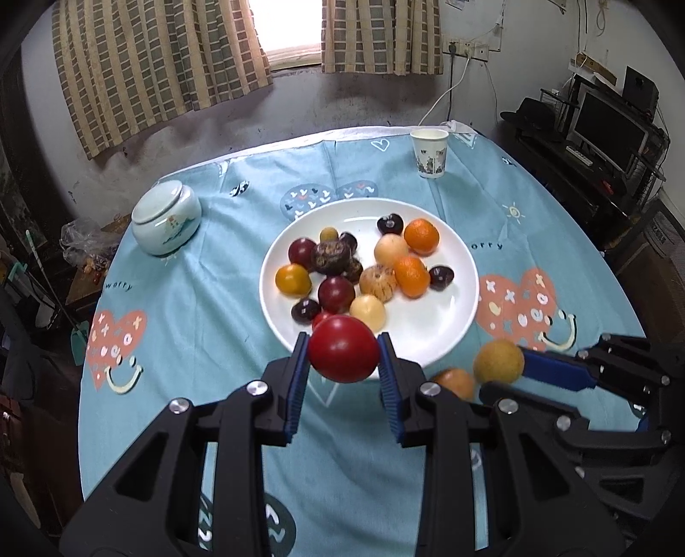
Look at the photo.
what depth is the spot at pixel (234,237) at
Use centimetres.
approx. 38.7 centimetres
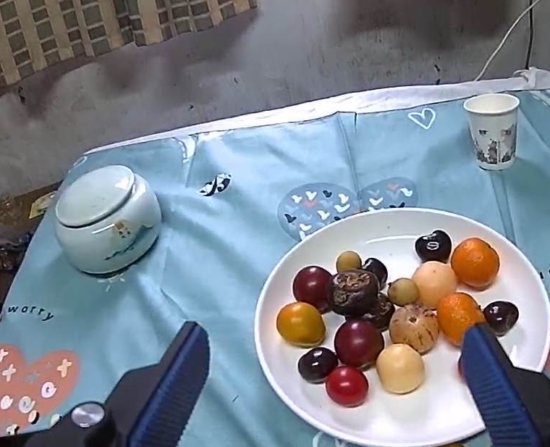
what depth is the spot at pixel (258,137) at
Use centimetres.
approx. 67.0 centimetres
